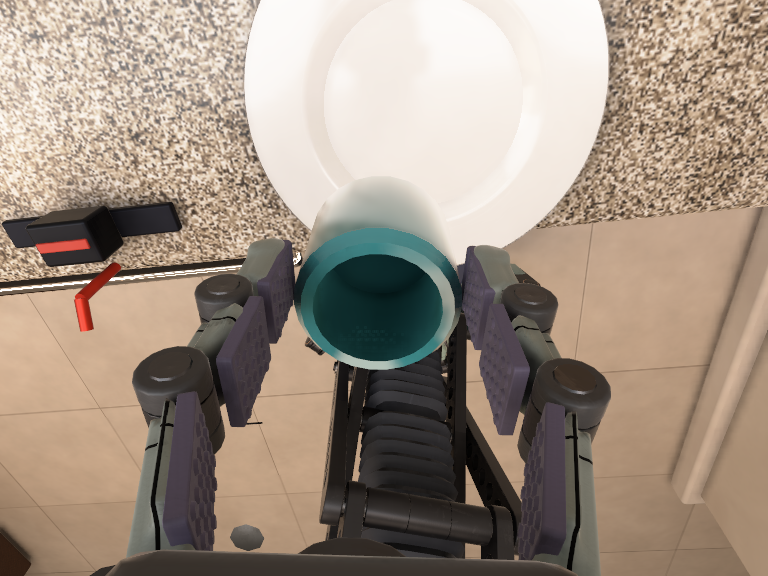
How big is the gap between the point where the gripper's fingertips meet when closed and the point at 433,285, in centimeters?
4.7

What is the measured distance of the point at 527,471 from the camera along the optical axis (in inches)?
3.71

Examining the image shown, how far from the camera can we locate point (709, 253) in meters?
1.45

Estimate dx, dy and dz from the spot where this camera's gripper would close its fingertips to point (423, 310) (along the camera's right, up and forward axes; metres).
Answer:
(0.018, -0.006, 0.038)

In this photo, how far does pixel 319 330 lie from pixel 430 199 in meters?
0.07

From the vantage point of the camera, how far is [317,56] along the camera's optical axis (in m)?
0.36

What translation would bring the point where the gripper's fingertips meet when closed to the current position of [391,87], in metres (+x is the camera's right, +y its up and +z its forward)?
(0.008, 0.172, 0.240)

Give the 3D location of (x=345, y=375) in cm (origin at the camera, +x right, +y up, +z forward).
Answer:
(-7.6, -17.3, 88.7)

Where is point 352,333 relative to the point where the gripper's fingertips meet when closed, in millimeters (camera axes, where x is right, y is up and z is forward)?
(-10, -15, 34)

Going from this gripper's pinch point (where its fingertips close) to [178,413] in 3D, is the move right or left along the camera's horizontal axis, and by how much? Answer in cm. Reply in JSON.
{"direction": "left", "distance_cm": 3.6}

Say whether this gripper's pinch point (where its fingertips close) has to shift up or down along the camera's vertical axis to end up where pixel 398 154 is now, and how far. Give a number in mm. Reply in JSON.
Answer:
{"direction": "up", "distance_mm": 124}

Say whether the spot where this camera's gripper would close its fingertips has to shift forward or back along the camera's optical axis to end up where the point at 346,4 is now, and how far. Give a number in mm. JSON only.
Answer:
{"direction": "forward", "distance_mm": 201}

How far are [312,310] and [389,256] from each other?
0.06 meters

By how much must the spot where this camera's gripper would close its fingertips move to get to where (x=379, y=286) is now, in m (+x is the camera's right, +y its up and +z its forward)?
(0.000, 0.004, 0.064)

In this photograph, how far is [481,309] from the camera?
0.13 metres

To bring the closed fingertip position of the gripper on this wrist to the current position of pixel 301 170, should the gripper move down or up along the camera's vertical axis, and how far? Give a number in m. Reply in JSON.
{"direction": "up", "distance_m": 0.110}

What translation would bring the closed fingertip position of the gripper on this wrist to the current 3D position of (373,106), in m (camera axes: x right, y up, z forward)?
(-0.007, 0.160, 0.248)

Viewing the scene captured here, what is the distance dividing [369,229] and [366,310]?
0.06 meters

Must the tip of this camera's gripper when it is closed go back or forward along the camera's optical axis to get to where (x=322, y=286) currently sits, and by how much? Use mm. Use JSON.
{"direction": "forward", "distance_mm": 36}

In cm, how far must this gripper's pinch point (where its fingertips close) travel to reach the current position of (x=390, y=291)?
6.5
